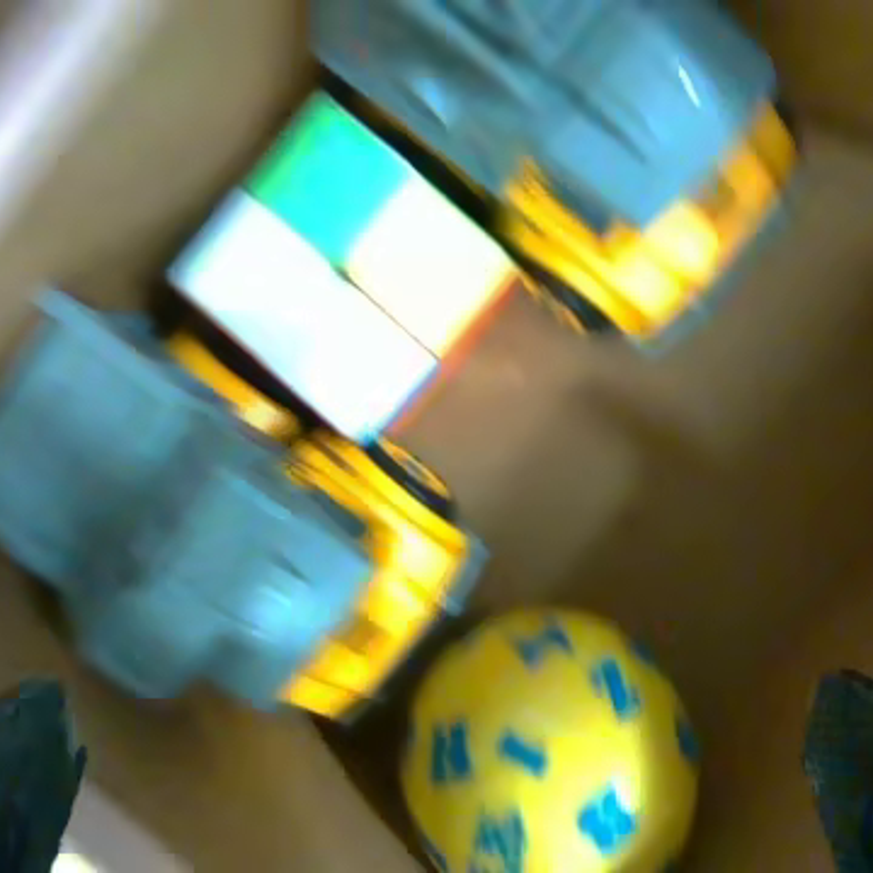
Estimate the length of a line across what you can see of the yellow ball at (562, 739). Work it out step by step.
Actual size ~ 6.1 cm
Opposite edges: (406, 739), (694, 739)
Size in the image = 694 - 406 = 288 px
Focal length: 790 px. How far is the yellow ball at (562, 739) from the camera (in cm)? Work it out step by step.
Distance = focal length * actual size / size in the image = 790 * 6.1 / 288 = 16.7 cm
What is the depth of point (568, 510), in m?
0.21
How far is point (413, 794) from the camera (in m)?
0.17
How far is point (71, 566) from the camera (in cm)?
15.2
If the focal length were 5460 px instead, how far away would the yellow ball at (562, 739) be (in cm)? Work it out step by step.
Distance = focal length * actual size / size in the image = 5460 * 6.1 / 288 = 115.6 cm
